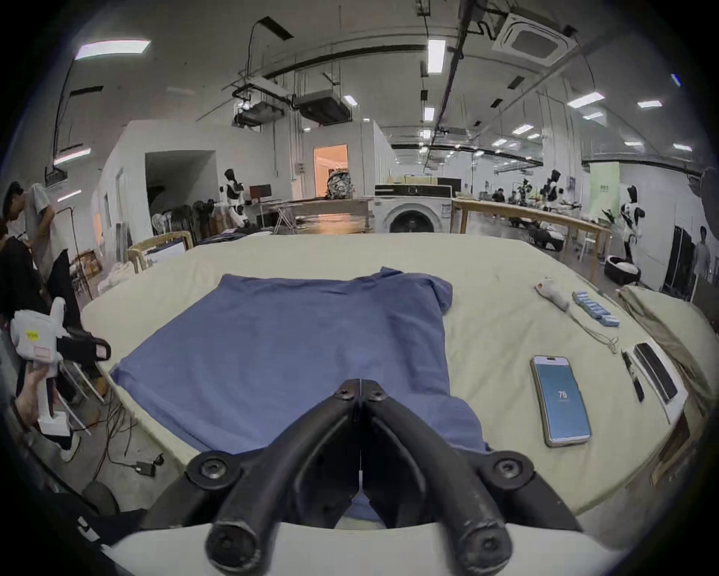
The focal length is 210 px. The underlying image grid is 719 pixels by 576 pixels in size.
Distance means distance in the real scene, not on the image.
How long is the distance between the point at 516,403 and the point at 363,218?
162.0cm

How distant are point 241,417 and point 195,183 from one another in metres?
5.97

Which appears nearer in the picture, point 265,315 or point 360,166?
point 265,315

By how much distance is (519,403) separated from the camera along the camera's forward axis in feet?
0.64

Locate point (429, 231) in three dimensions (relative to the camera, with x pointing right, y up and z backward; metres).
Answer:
(0.548, 0.446, -1.571)

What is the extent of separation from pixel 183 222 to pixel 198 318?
507.2 centimetres

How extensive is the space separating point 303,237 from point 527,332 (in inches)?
43.68

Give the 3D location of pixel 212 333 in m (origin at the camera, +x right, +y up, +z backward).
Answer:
(-0.306, -0.095, -0.370)

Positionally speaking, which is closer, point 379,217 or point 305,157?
point 379,217

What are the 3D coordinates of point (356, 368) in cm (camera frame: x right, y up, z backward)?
(-0.5, -11.7, -29.7)

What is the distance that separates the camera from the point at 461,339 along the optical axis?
1.075 feet

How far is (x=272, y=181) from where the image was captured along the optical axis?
18.319 ft

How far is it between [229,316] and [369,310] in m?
0.32

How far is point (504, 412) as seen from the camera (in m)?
0.19

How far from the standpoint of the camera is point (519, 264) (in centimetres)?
64.9

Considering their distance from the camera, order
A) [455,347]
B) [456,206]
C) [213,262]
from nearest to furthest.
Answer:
1. [455,347]
2. [213,262]
3. [456,206]

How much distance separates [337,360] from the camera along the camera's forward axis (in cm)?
31.4

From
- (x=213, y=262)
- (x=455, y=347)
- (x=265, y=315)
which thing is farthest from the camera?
(x=213, y=262)

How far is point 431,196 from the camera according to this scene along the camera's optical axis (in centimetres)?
146.0

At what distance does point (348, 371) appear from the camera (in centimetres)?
29.3

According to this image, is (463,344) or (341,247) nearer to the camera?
(463,344)

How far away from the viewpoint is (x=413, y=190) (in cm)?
145.1

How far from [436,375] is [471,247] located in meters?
0.77
